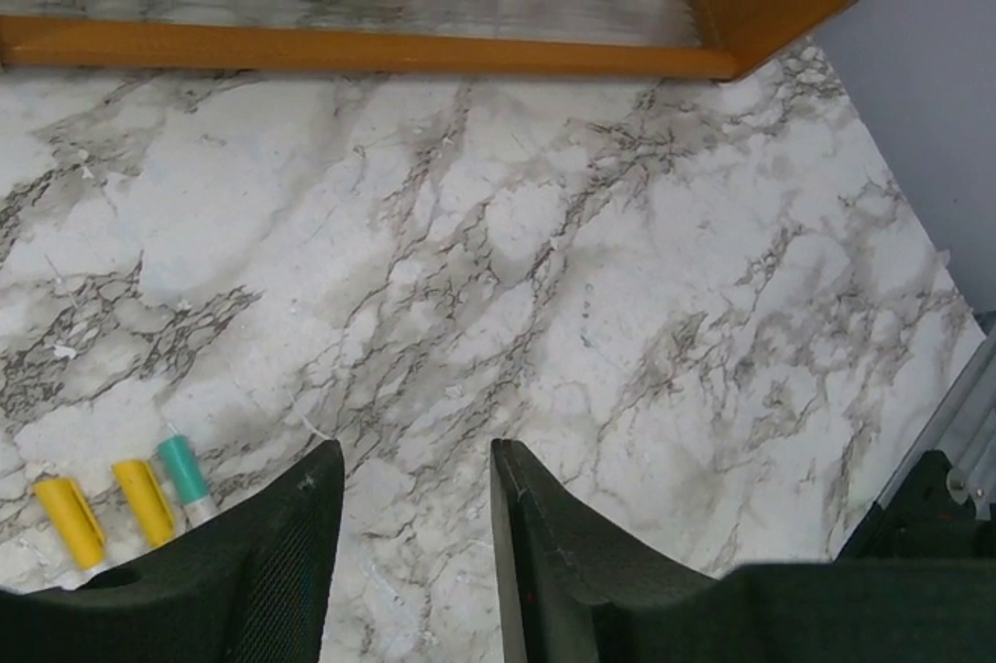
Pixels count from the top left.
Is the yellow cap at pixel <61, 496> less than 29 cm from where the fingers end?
yes
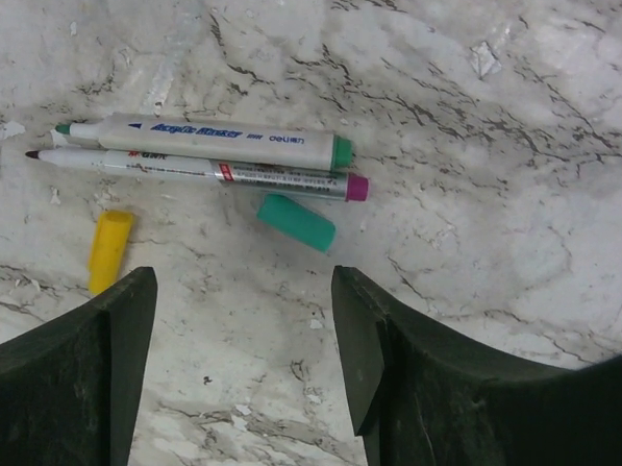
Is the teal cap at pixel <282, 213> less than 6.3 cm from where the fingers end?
yes
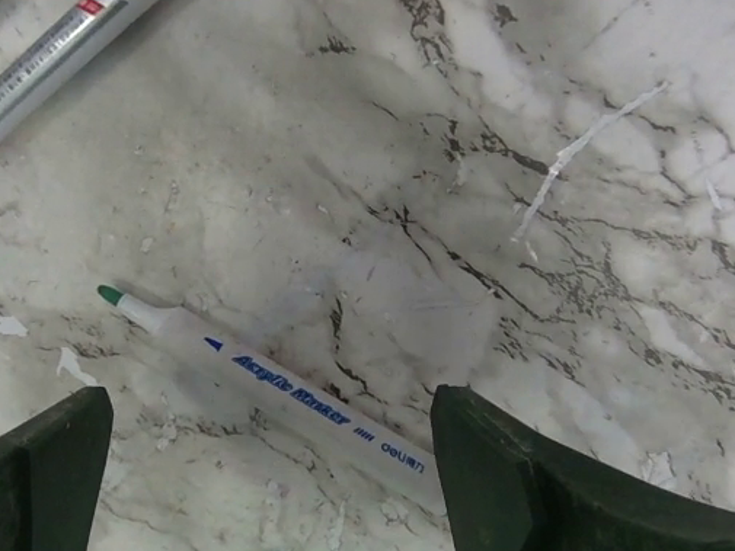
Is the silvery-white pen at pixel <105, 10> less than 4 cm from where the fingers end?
no
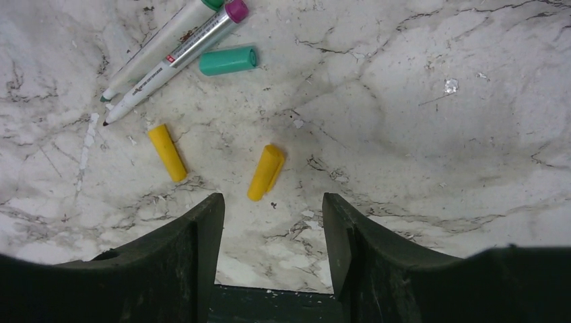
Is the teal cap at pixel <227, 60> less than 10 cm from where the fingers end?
yes
